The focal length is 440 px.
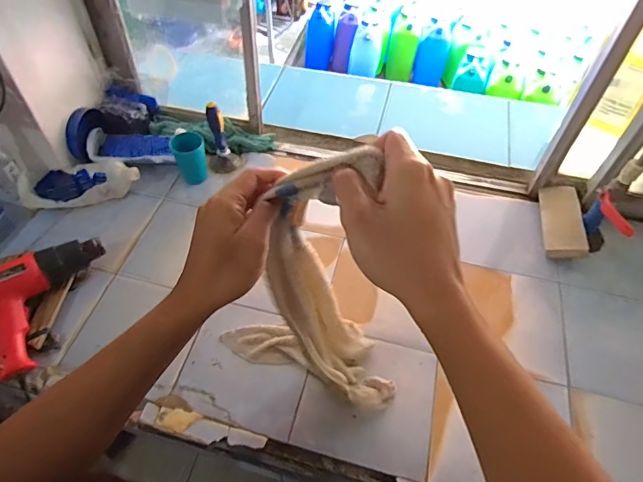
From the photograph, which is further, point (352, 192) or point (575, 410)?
point (575, 410)

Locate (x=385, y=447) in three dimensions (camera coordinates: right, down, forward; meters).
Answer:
(0.092, 0.304, 0.662)

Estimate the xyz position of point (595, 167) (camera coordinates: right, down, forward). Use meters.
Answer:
(0.541, -0.147, 0.920)

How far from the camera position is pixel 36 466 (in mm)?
330

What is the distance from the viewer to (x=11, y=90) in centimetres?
75.0

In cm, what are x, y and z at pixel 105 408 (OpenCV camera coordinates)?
(-17.5, 13.5, 34.7)

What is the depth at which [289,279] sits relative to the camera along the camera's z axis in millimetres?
479

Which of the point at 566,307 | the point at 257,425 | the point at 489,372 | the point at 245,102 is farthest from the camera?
the point at 245,102

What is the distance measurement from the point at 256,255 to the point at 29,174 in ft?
2.554

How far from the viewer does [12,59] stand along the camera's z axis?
73.4cm

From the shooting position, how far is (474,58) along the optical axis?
8.472 ft

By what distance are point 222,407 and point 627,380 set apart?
64.7 centimetres

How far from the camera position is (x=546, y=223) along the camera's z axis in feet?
2.953

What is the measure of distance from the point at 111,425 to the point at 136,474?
114.1 centimetres

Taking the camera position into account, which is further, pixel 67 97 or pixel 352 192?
pixel 67 97

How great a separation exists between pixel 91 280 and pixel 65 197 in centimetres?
25.2

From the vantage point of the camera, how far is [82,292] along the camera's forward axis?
784 mm

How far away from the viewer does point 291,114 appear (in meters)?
1.195

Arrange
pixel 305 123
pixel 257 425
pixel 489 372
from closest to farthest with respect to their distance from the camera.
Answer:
pixel 489 372
pixel 257 425
pixel 305 123

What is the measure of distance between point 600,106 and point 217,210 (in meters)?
0.853

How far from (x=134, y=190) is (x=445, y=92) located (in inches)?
32.01

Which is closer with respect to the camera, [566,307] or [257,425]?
[257,425]

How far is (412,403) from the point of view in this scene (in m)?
0.704
